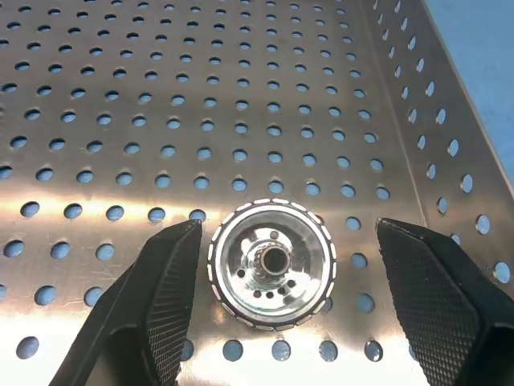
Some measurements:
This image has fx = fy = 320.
The scene depth at the roller located at (271, 264) is 106 mm.
The true width of the roller located at (271, 264) is 43 mm.
